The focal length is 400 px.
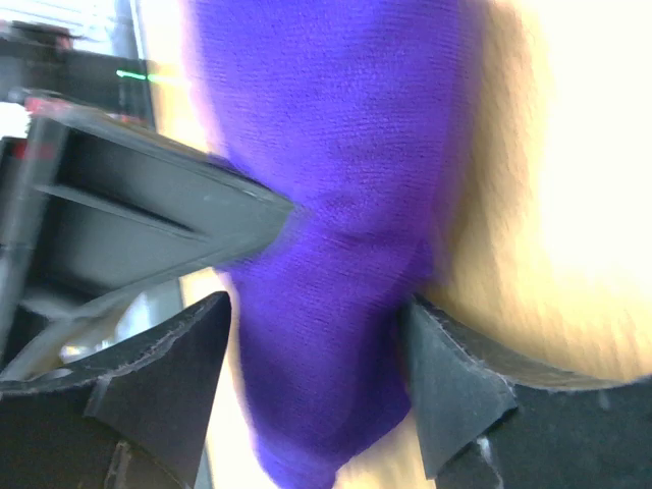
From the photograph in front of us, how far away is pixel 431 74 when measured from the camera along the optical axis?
0.090 meters

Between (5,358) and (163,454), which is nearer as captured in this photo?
(163,454)

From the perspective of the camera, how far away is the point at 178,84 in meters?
0.323

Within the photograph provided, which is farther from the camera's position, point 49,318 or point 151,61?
point 151,61

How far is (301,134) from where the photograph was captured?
102 millimetres

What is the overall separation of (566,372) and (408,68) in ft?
0.228

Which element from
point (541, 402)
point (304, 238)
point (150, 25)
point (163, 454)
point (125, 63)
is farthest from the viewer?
point (125, 63)

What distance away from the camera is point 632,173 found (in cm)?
8.9

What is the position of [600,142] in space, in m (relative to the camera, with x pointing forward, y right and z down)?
(0.093, 0.064, -0.025)

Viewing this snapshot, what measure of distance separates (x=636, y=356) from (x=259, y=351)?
10.0cm

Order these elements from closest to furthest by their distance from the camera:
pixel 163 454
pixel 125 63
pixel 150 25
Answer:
pixel 163 454 < pixel 150 25 < pixel 125 63

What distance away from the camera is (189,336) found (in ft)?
0.350

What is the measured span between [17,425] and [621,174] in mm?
120

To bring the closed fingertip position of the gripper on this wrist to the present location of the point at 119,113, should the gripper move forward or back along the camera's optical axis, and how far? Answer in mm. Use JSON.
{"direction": "forward", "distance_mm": 273}

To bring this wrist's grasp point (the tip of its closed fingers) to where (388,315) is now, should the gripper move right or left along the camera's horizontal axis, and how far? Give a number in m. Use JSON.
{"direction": "right", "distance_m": 0.024}

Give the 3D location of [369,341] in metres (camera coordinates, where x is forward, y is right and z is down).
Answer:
(0.122, 0.012, 0.029)

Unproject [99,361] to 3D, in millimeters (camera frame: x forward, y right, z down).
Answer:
(84, -48, 24)

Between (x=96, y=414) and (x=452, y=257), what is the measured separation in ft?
0.343

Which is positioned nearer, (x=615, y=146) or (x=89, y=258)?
(x=615, y=146)

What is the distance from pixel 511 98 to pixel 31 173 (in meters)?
0.135

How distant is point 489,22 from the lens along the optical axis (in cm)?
11.2

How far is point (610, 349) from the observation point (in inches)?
3.79

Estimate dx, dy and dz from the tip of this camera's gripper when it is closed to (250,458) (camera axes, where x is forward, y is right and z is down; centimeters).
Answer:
(13.7, -5.1, 13.2)

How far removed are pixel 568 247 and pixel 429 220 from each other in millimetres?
35

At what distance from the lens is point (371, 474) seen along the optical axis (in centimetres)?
17.6

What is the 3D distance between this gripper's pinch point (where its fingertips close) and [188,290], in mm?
240

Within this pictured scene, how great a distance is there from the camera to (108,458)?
0.069 meters
